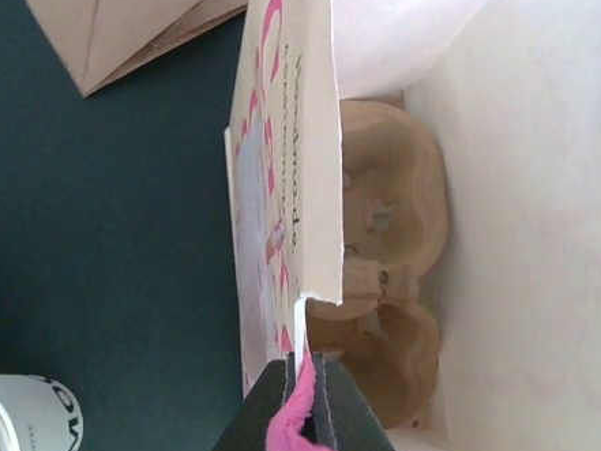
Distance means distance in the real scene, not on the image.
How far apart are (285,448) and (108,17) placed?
369 millimetres

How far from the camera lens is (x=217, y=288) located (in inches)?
13.86

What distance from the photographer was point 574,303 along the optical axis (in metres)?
0.19

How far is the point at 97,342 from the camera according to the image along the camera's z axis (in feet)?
1.13

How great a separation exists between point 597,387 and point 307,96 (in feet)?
0.49

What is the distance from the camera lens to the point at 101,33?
365 mm

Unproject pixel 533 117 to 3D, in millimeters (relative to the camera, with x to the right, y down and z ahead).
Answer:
(90, -42, 204)

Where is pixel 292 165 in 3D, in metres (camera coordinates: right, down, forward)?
(-0.002, -0.013, 0.113)

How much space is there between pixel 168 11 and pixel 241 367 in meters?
0.24

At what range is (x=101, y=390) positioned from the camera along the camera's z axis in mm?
339

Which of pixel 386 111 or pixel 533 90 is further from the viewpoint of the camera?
pixel 386 111

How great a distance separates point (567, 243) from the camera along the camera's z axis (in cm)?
18.9

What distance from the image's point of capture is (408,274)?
10.84 inches

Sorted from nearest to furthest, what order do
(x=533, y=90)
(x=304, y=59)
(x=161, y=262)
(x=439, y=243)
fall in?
(x=304, y=59)
(x=533, y=90)
(x=439, y=243)
(x=161, y=262)

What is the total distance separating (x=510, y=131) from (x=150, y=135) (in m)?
0.24

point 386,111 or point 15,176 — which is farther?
point 15,176

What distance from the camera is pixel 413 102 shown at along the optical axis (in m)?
0.31

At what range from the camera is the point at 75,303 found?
1.142 ft

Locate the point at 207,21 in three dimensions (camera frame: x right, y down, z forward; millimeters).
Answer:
(-66, -146, 375)

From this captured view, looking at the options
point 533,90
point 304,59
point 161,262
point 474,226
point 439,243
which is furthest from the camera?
point 161,262

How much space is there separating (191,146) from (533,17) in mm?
238

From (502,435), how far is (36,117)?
0.35 metres
